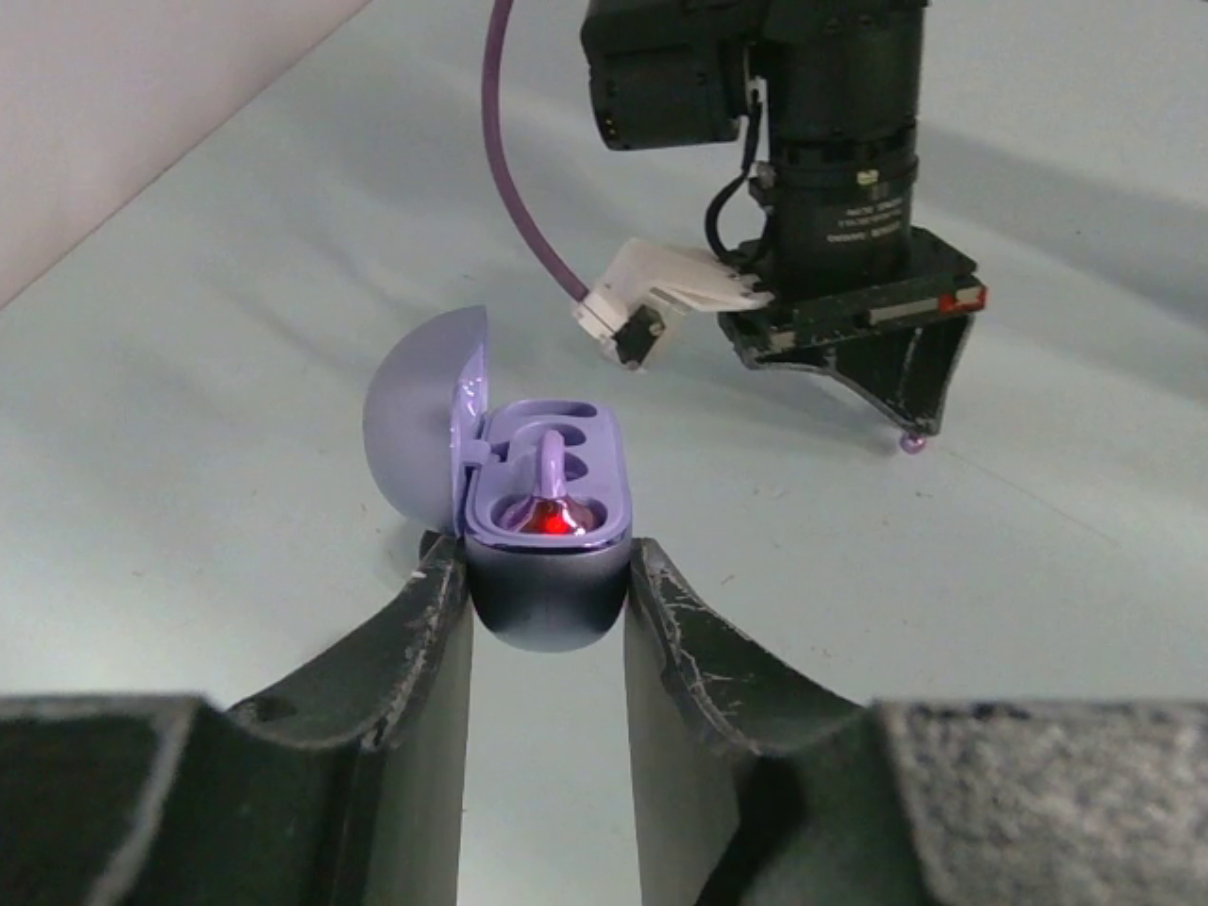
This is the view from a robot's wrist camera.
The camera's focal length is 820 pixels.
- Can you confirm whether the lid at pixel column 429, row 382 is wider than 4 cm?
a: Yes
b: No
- b
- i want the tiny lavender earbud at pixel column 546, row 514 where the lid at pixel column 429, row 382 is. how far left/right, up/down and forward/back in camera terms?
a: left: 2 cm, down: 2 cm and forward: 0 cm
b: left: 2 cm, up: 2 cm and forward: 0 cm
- b
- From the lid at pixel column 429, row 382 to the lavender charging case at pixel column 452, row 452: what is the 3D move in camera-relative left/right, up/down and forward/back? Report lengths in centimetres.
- Right: 0 cm, down: 1 cm and back: 0 cm.
